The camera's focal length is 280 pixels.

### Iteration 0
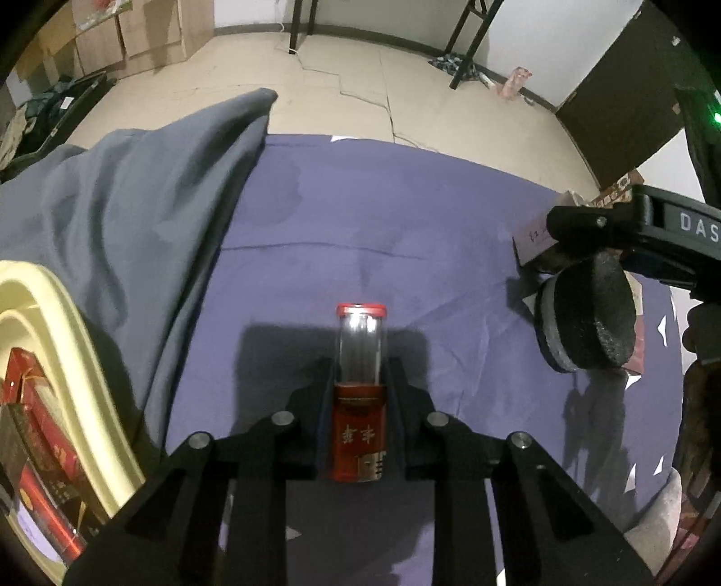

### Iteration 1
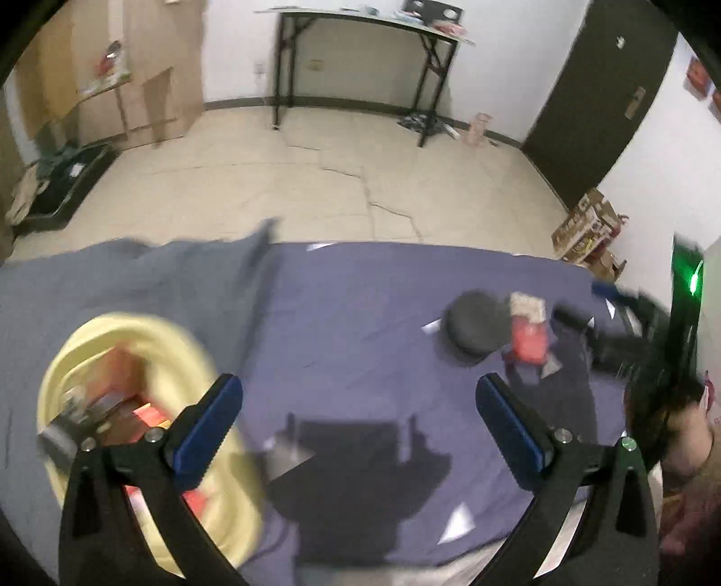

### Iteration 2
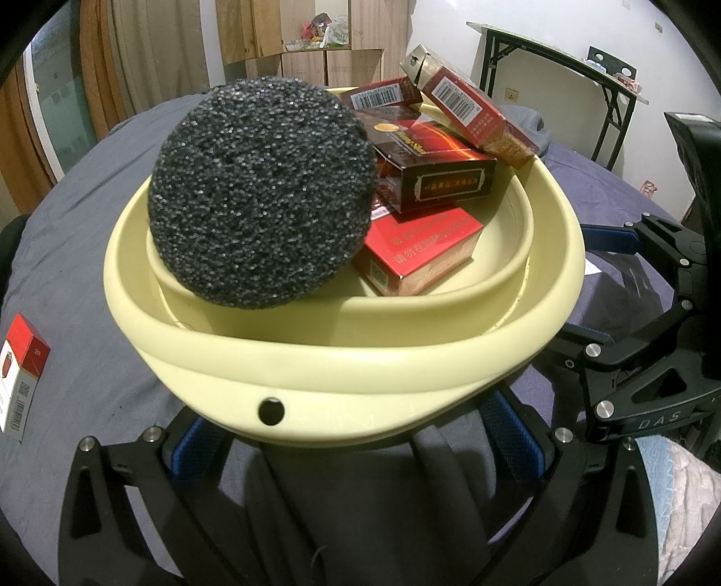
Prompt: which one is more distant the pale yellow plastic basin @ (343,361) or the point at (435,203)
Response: The point at (435,203)

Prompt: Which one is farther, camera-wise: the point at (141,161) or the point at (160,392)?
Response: The point at (141,161)

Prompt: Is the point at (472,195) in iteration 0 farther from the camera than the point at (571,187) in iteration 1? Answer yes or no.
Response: No

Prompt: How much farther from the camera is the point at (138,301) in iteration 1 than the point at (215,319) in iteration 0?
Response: 4.6 inches

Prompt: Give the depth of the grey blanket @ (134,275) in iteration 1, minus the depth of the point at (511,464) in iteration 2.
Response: 6.8 inches

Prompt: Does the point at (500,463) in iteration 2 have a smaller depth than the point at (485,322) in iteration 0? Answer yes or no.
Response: Yes

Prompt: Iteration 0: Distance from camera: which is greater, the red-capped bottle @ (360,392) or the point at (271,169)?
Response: The point at (271,169)

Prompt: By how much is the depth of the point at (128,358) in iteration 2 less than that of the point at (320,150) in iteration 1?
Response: 49.0 inches

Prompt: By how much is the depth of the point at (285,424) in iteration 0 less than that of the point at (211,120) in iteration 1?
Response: 50.5 inches

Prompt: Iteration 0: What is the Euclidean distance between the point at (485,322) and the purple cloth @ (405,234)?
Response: 2.6 inches

